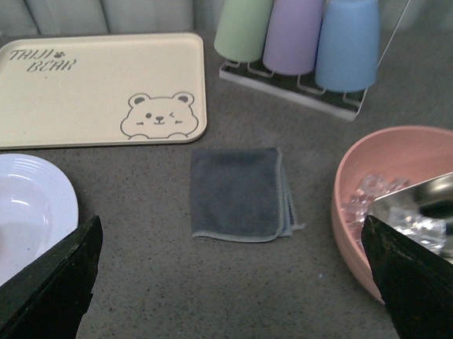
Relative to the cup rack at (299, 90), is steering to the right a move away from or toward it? Toward
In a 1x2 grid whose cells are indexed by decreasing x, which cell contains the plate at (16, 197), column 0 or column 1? Column 1
